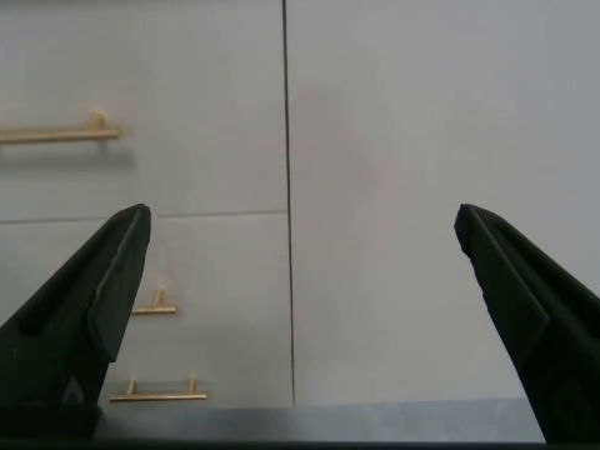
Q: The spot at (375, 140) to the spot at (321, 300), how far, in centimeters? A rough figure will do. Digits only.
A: 23
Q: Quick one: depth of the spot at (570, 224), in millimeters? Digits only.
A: 418
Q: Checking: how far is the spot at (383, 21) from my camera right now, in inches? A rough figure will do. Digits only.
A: 10
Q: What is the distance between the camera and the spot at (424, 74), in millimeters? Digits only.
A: 291
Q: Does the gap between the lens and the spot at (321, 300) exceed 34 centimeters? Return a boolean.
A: True
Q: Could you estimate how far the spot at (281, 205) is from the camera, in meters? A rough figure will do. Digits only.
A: 0.38
